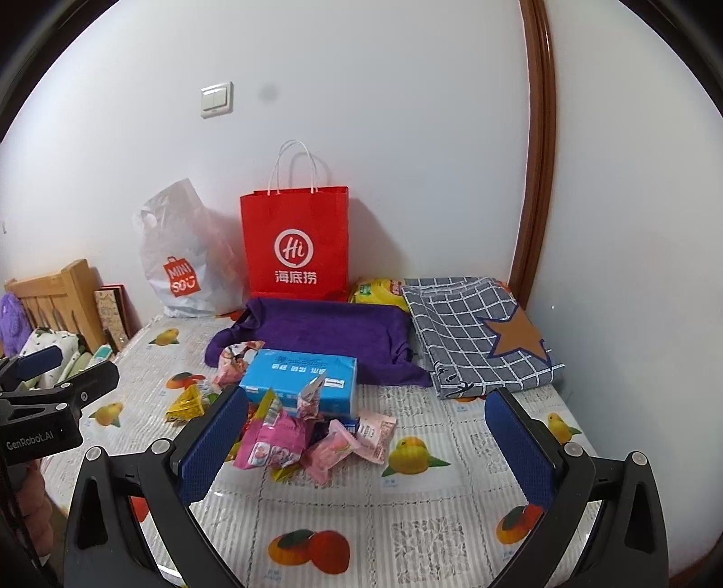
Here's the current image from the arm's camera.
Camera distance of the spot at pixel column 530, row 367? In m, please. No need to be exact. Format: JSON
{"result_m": 0.42}
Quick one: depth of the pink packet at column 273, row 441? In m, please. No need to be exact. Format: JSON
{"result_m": 0.26}
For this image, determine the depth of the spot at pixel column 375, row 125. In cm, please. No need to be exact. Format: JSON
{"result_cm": 53}
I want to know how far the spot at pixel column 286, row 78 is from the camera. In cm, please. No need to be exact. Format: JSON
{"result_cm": 46}
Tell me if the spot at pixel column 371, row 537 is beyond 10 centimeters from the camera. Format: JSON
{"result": true}
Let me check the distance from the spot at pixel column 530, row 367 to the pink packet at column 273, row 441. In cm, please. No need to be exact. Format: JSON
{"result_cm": 42}
